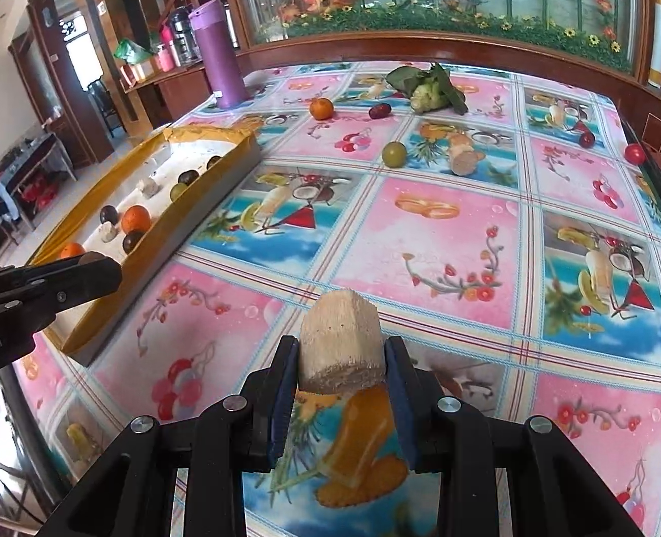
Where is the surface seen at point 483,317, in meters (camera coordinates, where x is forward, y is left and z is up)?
(0.175, -0.094, -0.030)

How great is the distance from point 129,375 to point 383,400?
0.179 metres

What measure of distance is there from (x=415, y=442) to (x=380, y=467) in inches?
3.32

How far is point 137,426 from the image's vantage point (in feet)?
0.210

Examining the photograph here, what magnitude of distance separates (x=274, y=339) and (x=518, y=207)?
8.66 inches

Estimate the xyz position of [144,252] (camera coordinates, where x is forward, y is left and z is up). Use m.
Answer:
(0.229, 0.155, 0.013)

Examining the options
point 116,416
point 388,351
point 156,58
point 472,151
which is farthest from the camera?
point 156,58

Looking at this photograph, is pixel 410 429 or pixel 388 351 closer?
pixel 410 429

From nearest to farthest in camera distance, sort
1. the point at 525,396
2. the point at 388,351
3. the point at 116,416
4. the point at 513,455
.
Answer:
1. the point at 513,455
2. the point at 388,351
3. the point at 525,396
4. the point at 116,416

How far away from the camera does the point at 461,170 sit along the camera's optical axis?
26.0cm

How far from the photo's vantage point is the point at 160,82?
137.5 centimetres

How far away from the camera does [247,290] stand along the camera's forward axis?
0.221 meters

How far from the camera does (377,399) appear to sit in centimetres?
15.6

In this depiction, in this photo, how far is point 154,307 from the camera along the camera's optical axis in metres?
0.225

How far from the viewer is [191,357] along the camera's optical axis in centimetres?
19.1

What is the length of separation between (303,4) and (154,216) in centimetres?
131.1

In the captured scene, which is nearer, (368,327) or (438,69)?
(368,327)

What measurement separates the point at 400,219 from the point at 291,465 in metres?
0.191

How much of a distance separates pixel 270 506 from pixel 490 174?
12.32 inches

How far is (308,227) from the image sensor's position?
0.253 metres

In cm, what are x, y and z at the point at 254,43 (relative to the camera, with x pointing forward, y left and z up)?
(123.1, 38.8, 112.1)

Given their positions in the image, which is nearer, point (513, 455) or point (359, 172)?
point (513, 455)

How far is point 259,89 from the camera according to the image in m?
0.552
